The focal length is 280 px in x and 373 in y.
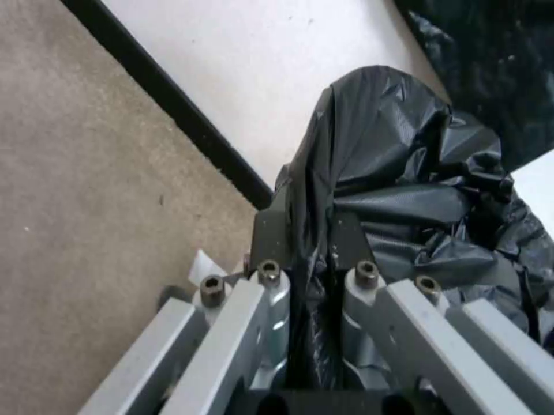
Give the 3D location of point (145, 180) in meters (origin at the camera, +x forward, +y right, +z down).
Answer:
(0.470, -0.217, -0.038)

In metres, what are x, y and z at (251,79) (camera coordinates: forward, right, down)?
(0.502, -0.043, -0.175)

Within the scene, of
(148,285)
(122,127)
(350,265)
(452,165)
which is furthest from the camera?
(122,127)

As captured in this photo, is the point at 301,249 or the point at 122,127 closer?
the point at 301,249

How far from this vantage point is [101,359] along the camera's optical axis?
1.103 feet

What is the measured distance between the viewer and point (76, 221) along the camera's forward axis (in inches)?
14.74

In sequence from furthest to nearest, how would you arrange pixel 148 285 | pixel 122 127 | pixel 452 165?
pixel 122 127, pixel 148 285, pixel 452 165

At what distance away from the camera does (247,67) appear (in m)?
0.491

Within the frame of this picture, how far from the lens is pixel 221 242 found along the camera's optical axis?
21.06 inches

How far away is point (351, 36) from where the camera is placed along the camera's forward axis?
43.3cm

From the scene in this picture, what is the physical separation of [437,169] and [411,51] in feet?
1.087

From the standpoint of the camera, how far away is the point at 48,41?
1.462 feet

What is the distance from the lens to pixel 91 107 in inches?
17.84

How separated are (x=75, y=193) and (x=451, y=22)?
53.5cm

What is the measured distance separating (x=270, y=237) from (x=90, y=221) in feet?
1.231

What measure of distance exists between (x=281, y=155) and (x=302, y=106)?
90 mm

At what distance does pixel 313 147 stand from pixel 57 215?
381mm

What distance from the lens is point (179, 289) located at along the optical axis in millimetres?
436

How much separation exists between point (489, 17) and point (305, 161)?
37.6 cm

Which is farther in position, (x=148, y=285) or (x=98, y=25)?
(x=98, y=25)

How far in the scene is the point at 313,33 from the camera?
442 mm

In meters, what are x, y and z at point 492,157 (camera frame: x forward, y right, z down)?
(0.170, 0.132, -0.025)

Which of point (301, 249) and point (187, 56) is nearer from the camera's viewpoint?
point (301, 249)
